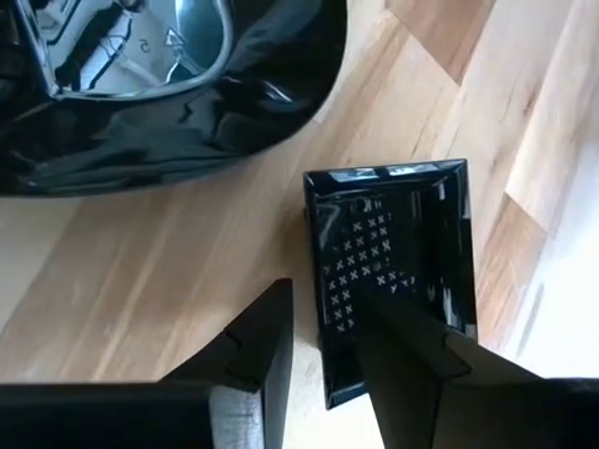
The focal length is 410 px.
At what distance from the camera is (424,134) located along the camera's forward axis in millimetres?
144

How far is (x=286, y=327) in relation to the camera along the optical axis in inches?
3.22

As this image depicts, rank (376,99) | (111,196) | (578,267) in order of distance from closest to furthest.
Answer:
1. (111,196)
2. (376,99)
3. (578,267)

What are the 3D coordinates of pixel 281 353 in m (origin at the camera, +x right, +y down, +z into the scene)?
(-0.003, 0.024, 0.077)

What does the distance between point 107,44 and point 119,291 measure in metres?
0.06

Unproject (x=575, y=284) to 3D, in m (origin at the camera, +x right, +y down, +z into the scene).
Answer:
(0.135, 0.030, 0.200)

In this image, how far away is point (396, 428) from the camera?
76mm

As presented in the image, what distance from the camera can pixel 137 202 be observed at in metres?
0.10

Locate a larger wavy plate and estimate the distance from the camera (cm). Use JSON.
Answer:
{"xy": [132, 86], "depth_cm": 9.0}

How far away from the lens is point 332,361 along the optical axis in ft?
0.36

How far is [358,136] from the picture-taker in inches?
5.06

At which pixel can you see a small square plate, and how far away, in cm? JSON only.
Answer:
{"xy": [394, 237], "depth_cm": 12.6}

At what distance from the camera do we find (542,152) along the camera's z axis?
0.18m

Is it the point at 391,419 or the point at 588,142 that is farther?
the point at 588,142

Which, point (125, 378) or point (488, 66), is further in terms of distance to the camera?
point (488, 66)

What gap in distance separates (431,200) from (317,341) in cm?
5.8

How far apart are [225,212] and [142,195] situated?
0.02 meters

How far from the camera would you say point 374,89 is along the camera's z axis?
13.2cm
